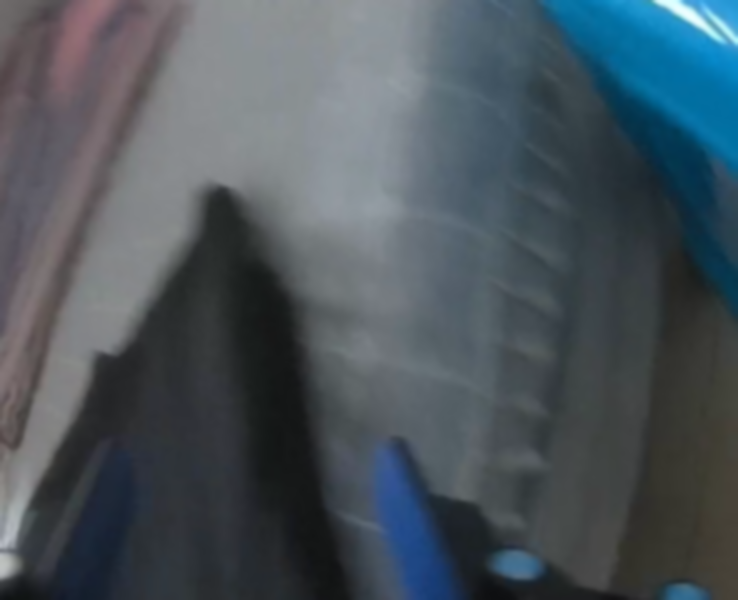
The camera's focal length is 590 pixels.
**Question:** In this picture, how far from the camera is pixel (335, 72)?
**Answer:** 0.389 m

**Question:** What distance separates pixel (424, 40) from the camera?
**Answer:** 0.321 m

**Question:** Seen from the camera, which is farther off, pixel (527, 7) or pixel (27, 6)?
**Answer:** pixel (27, 6)

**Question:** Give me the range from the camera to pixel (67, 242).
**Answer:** 0.790 m

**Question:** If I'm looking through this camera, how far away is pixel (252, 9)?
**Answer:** 0.558 m

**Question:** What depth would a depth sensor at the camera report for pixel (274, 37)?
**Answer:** 0.491 m

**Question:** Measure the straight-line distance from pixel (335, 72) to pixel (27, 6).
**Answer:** 0.609 m

